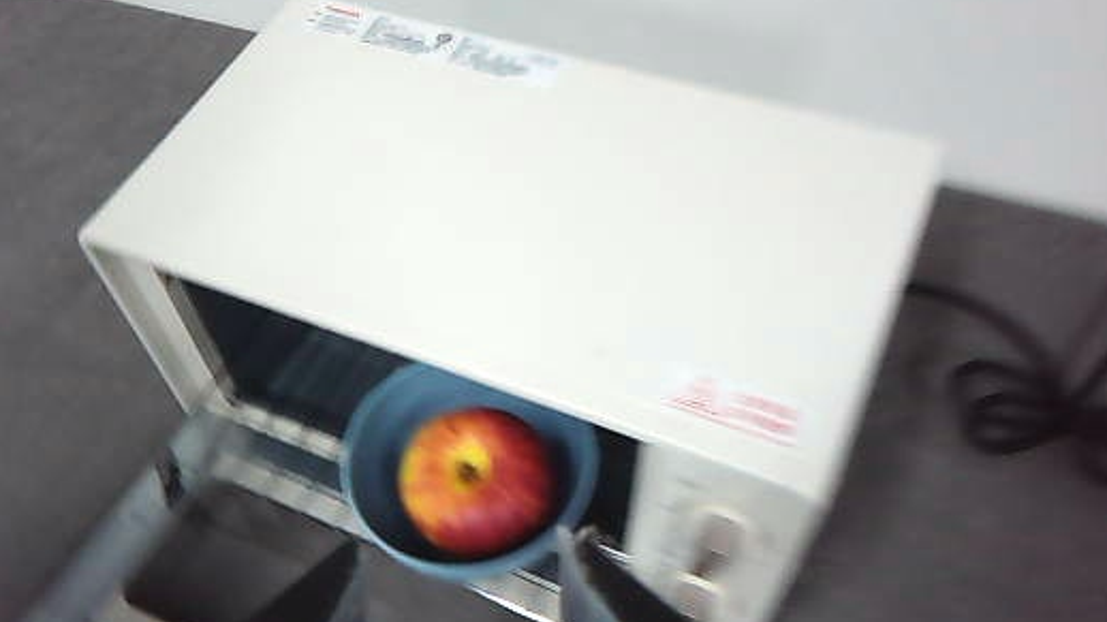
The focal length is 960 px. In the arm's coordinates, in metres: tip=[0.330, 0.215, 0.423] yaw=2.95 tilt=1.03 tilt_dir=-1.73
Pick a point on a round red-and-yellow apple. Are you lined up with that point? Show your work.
Round red-and-yellow apple: at (475, 477)
Going straight down, the gripper lands: below the image
Offset right in the image ≈ -0.008 m
Offset up in the image ≈ 0.173 m
Image right, in the arm's axes = (cos(yaw), sin(yaw)) = (cos(2.95), sin(2.95)) = (-0.982, 0.190)
Image up, in the arm's axes = (-sin(yaw), cos(yaw)) = (-0.190, -0.982)
Move = offset right · image right + offset up · image up = -0.008 · (-0.982, 0.190) + 0.173 · (-0.190, -0.982) = (-0.025, -0.171) m
Goal = tip + move = (0.330, 0.215) + (-0.025, -0.171) = (0.305, 0.044) m
Distance to move = √((-0.025)² + (-0.171)²) = 0.173 m
Lined up (within 0.02 m)? 0.173 ≥ 0.02, so no
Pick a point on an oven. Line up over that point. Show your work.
Oven: at (518, 227)
Going straight down, the gripper lands: below the image
Offset right in the image ≈ 0.013 m
Offset up in the image ≈ 0.263 m
Image right, in the arm's axes = (cos(yaw), sin(yaw)) = (cos(2.95), sin(2.95)) = (-0.982, 0.190)
Image up, in the arm's axes = (-sin(yaw), cos(yaw)) = (-0.190, -0.982)
Move = offset right · image right + offset up · image up = 0.013 · (-0.982, 0.190) + 0.263 · (-0.190, -0.982) = (-0.063, -0.256) m
Goal = tip + move = (0.330, 0.215) + (-0.063, -0.256) = (0.267, -0.041) m
Distance to move = √((-0.063)² + (-0.256)²) = 0.264 m
Lined up to begin with (within 0.02 m)? 0.264 ≥ 0.02, so no
